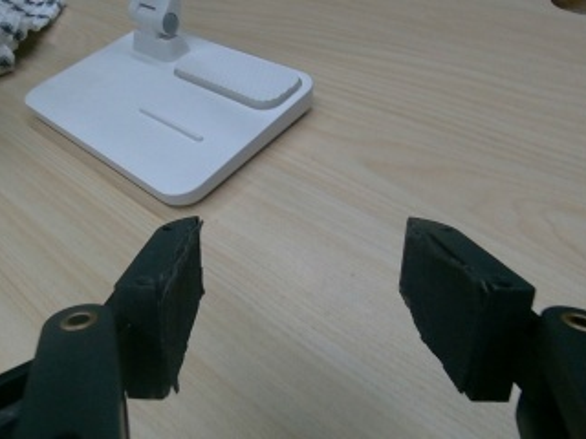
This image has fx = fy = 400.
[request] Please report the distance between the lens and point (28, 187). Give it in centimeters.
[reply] It's roughly 21.8 centimeters from the lens.
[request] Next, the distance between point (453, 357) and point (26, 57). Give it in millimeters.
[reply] Best guess: 390 millimeters.
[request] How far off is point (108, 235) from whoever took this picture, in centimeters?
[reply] Its depth is about 19.4 centimeters.
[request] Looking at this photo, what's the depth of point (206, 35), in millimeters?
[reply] That's 332 millimeters.
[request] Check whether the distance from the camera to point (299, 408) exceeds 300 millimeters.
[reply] no
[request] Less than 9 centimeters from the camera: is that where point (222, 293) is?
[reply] no
